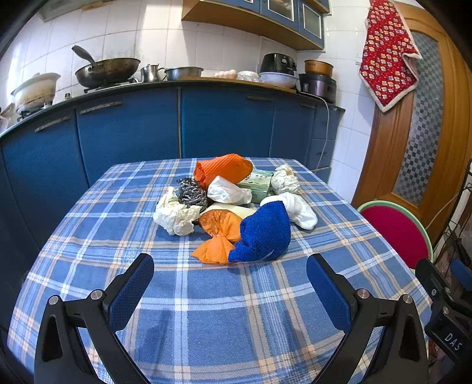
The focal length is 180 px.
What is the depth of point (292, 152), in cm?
100.9
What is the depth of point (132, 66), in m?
0.538
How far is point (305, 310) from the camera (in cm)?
14.2
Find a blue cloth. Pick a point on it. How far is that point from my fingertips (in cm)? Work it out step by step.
Where the fingertips would meet: at (231, 249), depth ≈ 13.1 cm
Blue cloth: at (264, 231), depth ≈ 17.5 cm
Ahead = object depth - fingertip depth = 17.5 - 13.1 = 4.4 cm
Right of the fingertips ≈ 3.2 cm
Down from the fingertips ≈ -0.6 cm
Straight-line distance = √(ahead² + right² + down²) = √(4.4² + 3.2² + (-0.6)²) = 5.5 cm
